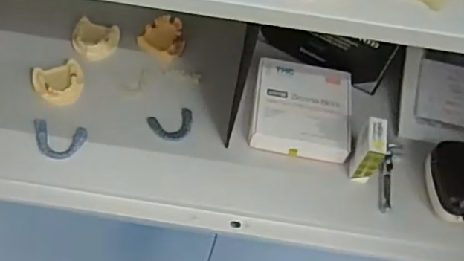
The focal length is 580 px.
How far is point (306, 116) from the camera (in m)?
0.841
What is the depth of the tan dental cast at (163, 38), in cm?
92.2
